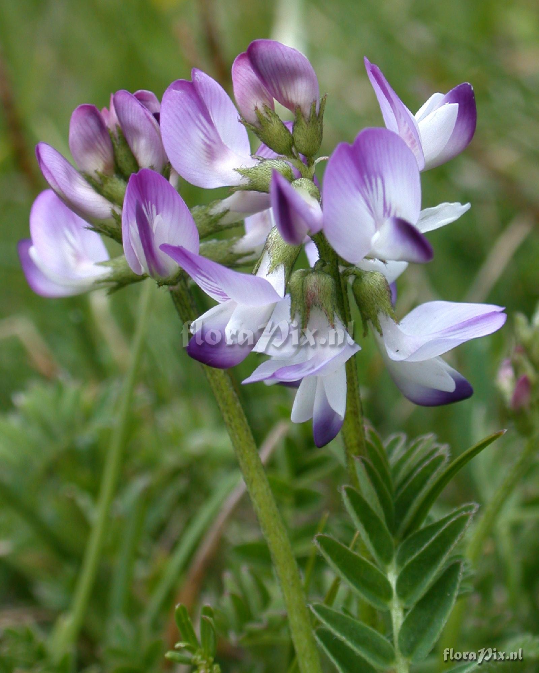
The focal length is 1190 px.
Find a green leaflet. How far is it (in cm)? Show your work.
Position in the image: (430, 615)
Edges: (406, 657), (460, 562)
Span in the image = √((460 − 406)² + (657 − 562)²) = 109 px
Real span ≈ 1.1 cm
Depth = focal length × real span / span in the image = 1190 × 1.1 / 109 = 12.0 cm
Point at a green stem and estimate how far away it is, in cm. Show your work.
Position in the image: (107, 495)
Edges: (58, 659), (150, 282)
Span in the image = √((150 − 58)² + (659 − 282)²) = 388 px
Real span ≈ 5.2 cm
Depth = focal length × real span / span in the image = 1190 × 5.2 / 388 = 15.9 cm
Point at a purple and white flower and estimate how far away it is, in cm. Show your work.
Position in the image: (308, 368)
Edges: (284, 298), (333, 437)
Span in the image = √((333 − 284)² + (437 − 298)²) = 147 px
Real span ≈ 1.4 cm
Depth = focal length × real span / span in the image = 1190 × 1.4 / 147 = 11.3 cm
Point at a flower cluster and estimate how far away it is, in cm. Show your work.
Position in the image: (275, 224)
Edges: (39, 147), (504, 315)
Span in the image = √((504 − 39)² + (315 − 147)²) = 494 px
Real span ≈ 4.8 cm
Depth = focal length × real span / span in the image = 1190 × 4.8 / 494 = 11.6 cm
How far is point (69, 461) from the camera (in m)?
0.184
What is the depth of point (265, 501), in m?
0.118
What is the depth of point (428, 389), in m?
0.117
